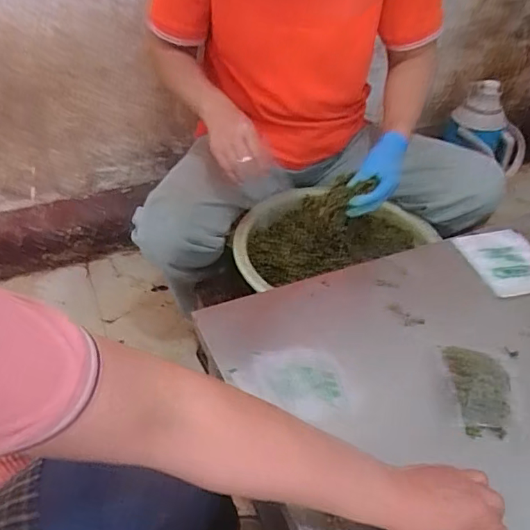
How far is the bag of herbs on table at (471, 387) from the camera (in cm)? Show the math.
Edge pixels: (470, 349), (498, 438)
Actual size ≈ 11.0 cm
Size in the image = √((498 - 470)² + (438 - 349)²) = 93 px
Focal length ≈ 480 px
Depth = focal length × actual size / size in the image = 480 × 11.0 / 93 = 56.8 cm
